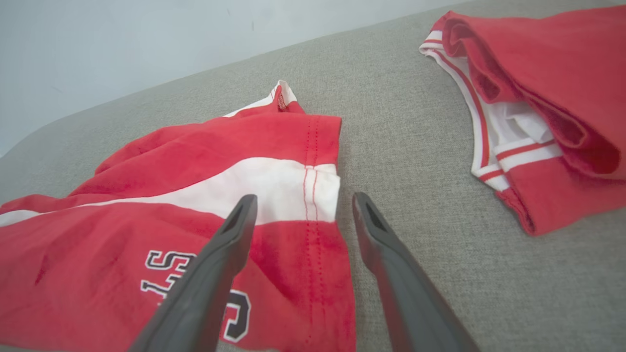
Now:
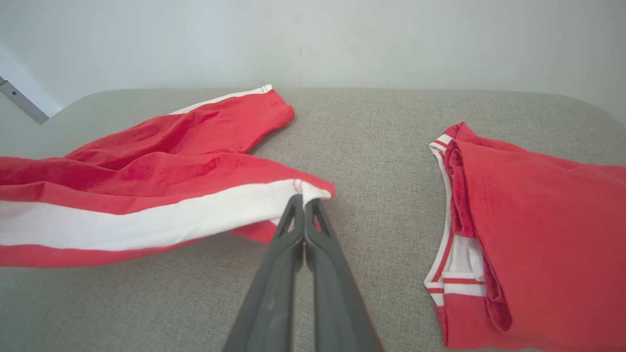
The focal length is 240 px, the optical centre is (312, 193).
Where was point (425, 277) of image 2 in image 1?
[470, 167]
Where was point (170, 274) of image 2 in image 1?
hidden
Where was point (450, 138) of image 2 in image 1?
[440, 31]
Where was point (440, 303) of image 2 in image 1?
[503, 186]
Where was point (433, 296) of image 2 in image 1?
[490, 182]
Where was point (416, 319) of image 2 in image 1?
[479, 217]
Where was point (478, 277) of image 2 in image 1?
[540, 138]
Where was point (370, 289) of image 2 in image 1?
[407, 201]
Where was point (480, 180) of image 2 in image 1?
[499, 36]
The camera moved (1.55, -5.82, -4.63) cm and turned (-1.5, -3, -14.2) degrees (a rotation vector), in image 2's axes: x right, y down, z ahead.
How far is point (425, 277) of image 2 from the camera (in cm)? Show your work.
In image 1: (470, 167)
Lens distortion: small
Without the rotation = (470, 167) rotated by (1.5, 3, 14.2) degrees = (491, 202)
Disparity in y = 202 − 277 = -75 px
Pixels from centre = 202 − 193 = 9 px
Depth = (focal length × move down − pixels from centre × move ahead) / disparity = (240 × (-5.82) − 9 × (-4.63)) / (-75) = (-1396.8 − (-41.67)) / (-75) = -1355.13 / (-75) = 18.1 cm
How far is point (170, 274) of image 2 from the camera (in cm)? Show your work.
In image 1: hidden, so can't triangulate
Depth ≈ 22.0 cm
